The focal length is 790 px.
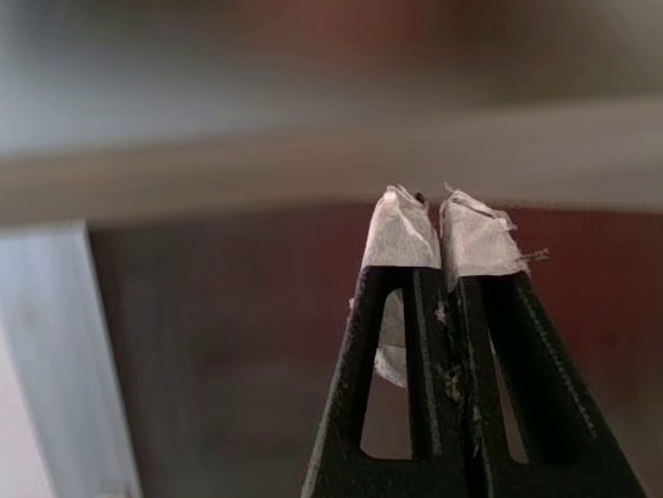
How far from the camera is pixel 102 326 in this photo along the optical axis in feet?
1.82

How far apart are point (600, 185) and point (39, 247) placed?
35.5cm

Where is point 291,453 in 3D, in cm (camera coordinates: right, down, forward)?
(-3.2, 16.5, 63.4)

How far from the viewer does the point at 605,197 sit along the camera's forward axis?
1.551ft

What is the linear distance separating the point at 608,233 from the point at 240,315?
0.821 ft

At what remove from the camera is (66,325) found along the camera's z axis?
55.5cm

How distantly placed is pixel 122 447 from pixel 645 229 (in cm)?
42.7

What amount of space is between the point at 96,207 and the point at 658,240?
34.8cm

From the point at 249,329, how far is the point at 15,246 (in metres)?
0.16

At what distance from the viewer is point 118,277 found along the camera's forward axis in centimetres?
52.6

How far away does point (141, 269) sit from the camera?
52.3cm

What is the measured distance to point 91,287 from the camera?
533 mm

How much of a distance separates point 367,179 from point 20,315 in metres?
0.32

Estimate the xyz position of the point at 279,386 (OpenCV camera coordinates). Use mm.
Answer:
(-38, 102, 585)

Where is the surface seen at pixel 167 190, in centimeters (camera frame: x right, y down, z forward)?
(-6.7, -2.4, 32.6)

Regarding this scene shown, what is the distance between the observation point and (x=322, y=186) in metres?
0.34

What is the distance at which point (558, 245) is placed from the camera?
0.50m

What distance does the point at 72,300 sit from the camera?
0.54m
